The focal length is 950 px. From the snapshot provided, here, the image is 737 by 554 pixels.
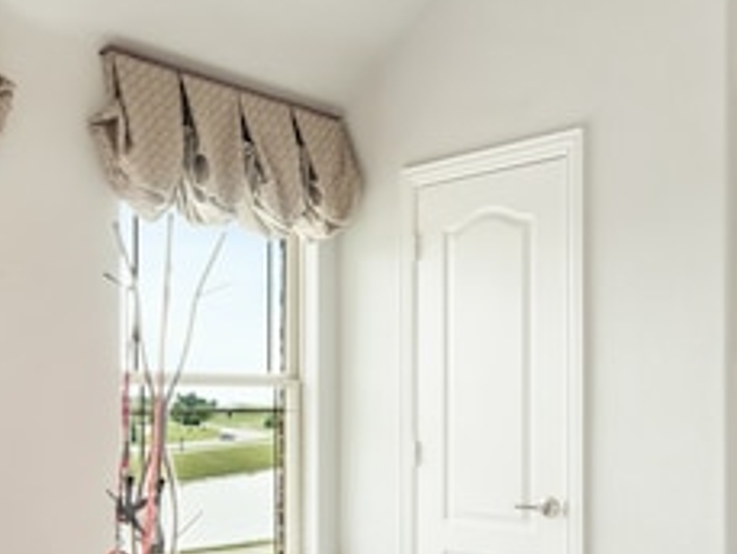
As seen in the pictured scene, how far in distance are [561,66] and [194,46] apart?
121cm

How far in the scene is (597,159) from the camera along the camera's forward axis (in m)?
3.13

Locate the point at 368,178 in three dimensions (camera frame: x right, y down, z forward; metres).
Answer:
(-0.01, -0.36, 3.80)

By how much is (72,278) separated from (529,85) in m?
1.63

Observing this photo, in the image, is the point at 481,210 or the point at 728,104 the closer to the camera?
the point at 728,104

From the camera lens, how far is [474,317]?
3403 mm

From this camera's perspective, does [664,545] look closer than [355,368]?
Yes

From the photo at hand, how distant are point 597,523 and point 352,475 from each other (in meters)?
1.06

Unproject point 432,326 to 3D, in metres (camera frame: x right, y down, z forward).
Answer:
(0.23, 0.20, 3.53)

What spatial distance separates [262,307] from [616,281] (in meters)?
1.36

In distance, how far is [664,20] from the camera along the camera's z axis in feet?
9.92

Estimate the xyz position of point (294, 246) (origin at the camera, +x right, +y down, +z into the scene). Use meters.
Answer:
(-0.30, -0.10, 3.82)

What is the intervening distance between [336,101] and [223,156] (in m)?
0.66

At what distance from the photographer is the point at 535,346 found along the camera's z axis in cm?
323

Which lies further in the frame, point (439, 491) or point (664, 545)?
point (439, 491)

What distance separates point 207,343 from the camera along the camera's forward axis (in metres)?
3.48

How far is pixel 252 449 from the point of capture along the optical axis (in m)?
3.62

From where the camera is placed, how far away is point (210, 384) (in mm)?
3440

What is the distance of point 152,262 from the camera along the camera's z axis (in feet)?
10.8

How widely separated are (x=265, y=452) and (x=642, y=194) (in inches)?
65.3

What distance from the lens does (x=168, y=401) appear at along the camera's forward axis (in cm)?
320
